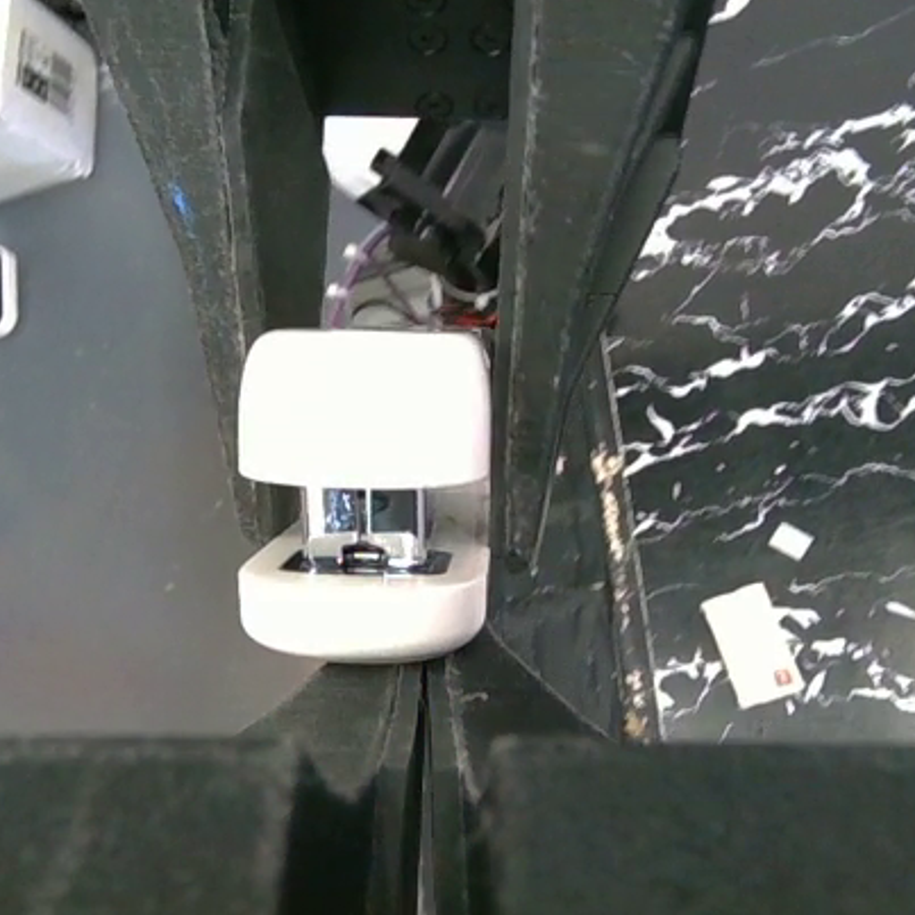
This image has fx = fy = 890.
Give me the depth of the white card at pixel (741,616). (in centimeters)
~44.6 cm

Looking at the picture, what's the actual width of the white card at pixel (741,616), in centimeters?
~3.3 cm

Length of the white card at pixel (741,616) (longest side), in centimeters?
~5.7 cm

